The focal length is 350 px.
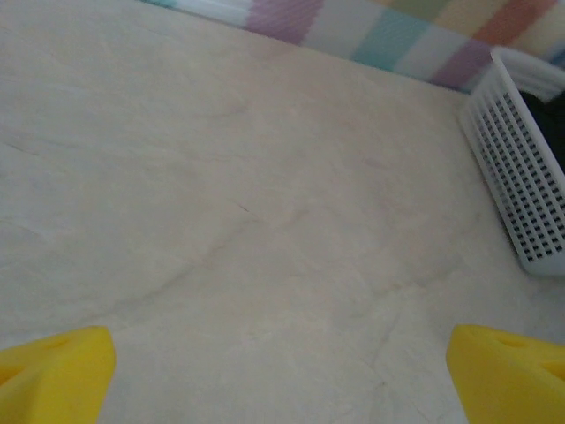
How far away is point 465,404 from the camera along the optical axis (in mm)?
87

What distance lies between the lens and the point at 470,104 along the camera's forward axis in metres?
0.551

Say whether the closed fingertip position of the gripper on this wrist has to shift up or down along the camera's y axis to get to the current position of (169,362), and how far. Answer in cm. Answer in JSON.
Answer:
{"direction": "down", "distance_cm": 7.0}

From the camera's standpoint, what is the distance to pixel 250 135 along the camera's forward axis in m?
0.365

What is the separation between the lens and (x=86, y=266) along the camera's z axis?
0.812 ft

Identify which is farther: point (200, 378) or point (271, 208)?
point (271, 208)

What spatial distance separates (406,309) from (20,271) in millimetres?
333

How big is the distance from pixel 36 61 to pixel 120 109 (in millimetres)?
79

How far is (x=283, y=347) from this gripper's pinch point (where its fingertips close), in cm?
20.4

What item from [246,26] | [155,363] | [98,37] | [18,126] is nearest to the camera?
[155,363]

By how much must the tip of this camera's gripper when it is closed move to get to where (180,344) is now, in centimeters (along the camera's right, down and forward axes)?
(-7.1, 6.0, 15.9)

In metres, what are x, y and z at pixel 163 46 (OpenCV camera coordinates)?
(-0.122, -0.179, 0.368)

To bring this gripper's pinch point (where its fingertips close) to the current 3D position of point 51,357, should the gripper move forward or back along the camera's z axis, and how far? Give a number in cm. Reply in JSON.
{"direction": "back", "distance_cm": 2.1}

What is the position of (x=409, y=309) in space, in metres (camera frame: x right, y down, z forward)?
(0.135, 0.099, 0.354)

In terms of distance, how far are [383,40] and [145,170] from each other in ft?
1.331

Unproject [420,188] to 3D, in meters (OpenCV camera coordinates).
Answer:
(0.186, -0.032, 0.448)

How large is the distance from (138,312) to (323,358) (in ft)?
0.508

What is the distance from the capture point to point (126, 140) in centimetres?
30.3

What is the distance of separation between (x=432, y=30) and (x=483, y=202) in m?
0.265

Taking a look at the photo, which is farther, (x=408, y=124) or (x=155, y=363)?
(x=408, y=124)

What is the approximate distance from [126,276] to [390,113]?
1.341 feet

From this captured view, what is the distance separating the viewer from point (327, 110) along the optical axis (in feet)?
1.433

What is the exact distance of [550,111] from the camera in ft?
1.837

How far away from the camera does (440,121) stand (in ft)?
1.776

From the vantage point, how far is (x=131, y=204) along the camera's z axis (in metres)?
0.281

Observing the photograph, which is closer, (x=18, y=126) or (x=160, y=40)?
(x=18, y=126)

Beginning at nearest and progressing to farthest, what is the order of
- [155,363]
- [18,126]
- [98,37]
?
[155,363], [18,126], [98,37]
